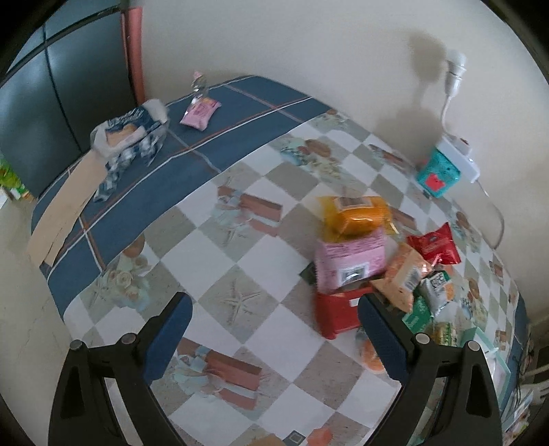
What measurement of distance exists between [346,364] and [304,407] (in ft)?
0.223

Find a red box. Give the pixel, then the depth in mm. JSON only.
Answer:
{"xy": [340, 314], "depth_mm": 197}

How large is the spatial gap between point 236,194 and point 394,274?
0.740 feet

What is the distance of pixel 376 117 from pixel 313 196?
0.309 meters

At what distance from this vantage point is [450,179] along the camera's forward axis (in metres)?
0.305

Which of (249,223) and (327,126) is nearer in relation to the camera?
(249,223)

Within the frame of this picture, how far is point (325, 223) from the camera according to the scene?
26.0cm

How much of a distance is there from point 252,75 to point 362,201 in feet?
1.757

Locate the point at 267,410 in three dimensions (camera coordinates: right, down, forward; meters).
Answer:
(-0.007, 0.177, 0.160)

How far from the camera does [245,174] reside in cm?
29.7

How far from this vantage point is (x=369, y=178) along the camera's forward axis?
34.2 centimetres

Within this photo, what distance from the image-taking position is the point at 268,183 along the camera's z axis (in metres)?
0.295

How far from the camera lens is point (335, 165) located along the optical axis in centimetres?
33.9

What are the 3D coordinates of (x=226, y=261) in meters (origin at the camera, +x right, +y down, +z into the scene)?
(-0.053, 0.029, 0.232)

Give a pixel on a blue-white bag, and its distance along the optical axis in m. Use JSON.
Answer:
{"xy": [129, 137], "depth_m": 0.262}

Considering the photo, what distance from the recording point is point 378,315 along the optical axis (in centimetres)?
8.4

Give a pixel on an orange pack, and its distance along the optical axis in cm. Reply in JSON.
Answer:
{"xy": [357, 214], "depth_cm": 24.4}

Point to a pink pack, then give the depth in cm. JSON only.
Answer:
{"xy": [350, 259], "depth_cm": 21.3}

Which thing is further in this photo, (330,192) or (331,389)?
(330,192)

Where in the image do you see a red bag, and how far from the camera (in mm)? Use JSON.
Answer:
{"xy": [434, 244], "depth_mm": 247}

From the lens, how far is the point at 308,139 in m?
0.364

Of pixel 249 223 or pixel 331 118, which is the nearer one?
pixel 249 223

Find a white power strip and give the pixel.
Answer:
(462, 158)
